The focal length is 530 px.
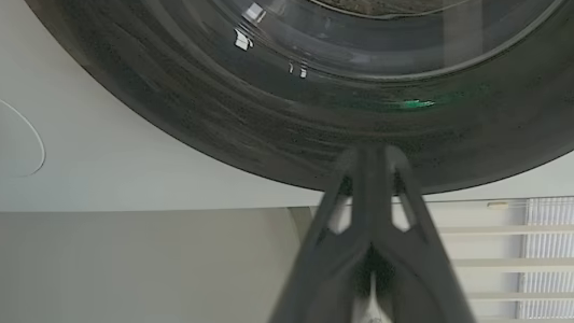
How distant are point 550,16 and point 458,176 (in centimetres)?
14.6

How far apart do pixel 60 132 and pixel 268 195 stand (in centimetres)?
19.3

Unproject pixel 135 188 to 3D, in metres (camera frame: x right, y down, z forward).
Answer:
(-0.136, 0.024, 0.521)

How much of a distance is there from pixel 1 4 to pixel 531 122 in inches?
16.76

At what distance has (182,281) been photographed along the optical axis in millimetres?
1132

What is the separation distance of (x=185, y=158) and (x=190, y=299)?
75.5 centimetres

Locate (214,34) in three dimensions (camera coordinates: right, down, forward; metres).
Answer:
(-0.055, -0.100, 0.422)

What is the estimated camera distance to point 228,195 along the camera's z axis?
1.624ft

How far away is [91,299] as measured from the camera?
869 mm

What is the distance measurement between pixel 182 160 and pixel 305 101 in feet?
0.408

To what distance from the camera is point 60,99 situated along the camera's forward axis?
0.483 metres

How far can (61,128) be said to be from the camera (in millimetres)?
503

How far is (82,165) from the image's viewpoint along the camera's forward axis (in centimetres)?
52.2

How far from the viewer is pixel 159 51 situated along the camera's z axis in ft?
1.356

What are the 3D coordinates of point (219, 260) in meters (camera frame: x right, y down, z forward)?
(-0.149, 0.227, 1.302)

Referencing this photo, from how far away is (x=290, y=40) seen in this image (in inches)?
16.89

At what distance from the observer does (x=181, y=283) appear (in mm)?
1133

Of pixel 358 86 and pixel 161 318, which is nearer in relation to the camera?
pixel 358 86

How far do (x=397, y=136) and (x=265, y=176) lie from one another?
0.381 feet

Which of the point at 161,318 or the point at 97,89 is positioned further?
the point at 161,318

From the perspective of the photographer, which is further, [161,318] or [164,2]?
[161,318]
